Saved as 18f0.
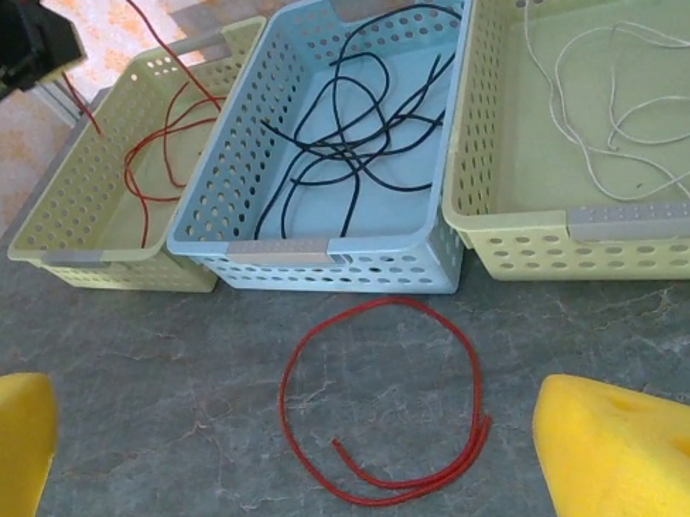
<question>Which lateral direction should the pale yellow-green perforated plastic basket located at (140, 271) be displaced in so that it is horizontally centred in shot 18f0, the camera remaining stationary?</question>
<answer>right</answer>
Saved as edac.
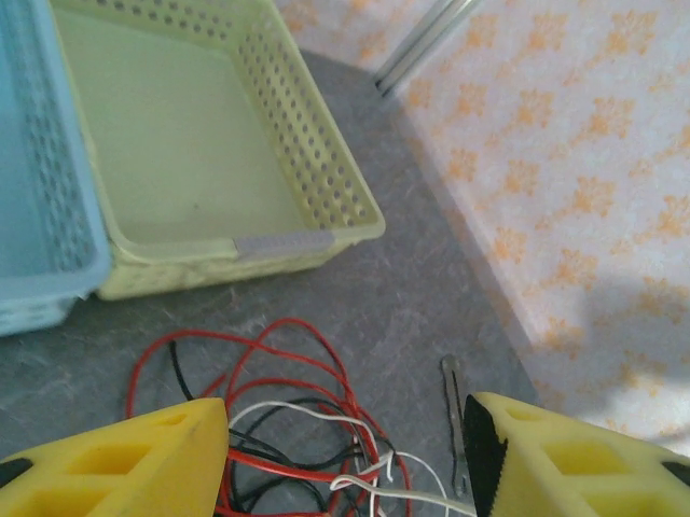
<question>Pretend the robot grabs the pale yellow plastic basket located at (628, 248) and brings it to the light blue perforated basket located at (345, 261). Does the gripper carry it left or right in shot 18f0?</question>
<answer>left</answer>
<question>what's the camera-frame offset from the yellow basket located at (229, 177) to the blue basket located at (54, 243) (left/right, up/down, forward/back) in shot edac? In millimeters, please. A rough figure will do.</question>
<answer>69 left, then 64 down, then 132 back</answer>
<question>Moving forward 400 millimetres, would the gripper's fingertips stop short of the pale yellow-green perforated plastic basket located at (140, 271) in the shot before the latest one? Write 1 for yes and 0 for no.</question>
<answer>0</answer>
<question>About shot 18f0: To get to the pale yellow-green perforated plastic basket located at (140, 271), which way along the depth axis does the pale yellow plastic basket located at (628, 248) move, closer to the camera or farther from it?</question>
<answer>farther</answer>
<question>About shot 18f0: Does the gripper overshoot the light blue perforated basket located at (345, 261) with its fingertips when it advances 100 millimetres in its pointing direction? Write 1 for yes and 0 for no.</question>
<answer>0</answer>
